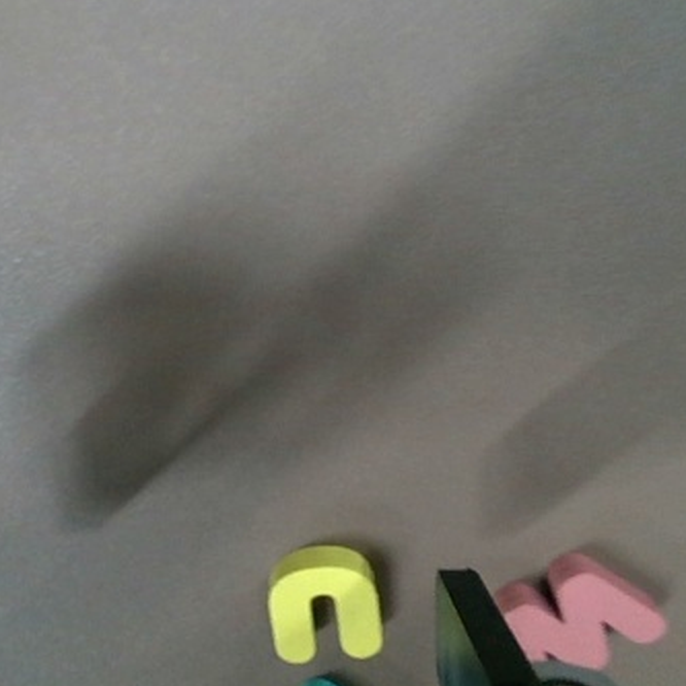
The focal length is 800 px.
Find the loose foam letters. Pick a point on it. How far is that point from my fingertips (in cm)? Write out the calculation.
Where the fingertips would meet: at (203, 584), depth ≈ 16.4 cm
Loose foam letters: at (328, 571), depth ≈ 17.1 cm
Ahead = object depth − fingertip depth = 17.1 − 16.4 = 0.7 cm
Right of the fingertips ≈ 2.6 cm
Down from the fingertips ≈ 0.0 cm
Total distance = √(ahead² + right² + down²) = √(0.7² + 2.6² + 0.0²) = 2.7 cm
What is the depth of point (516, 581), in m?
0.18
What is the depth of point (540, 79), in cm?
14.7
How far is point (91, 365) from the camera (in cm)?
16.6
